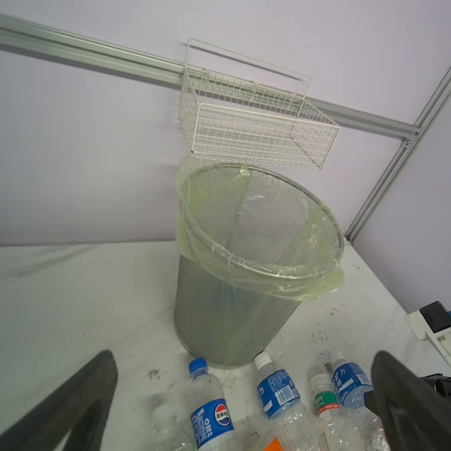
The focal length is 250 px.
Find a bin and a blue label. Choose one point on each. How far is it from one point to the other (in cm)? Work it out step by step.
Bin: at (259, 237), depth ≈ 56.5 cm
Blue label: at (276, 390), depth ≈ 42.1 cm
Difference across the image ≈ 23.1 cm
Depth difference = 56.5 - 42.1 = 14.4 cm
Distance = √(difference across the image² + depth difference²) = √(23.1² + 14.4²) = 27.2 cm
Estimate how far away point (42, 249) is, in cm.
55.8
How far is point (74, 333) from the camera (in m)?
0.45
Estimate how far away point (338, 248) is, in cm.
36.9
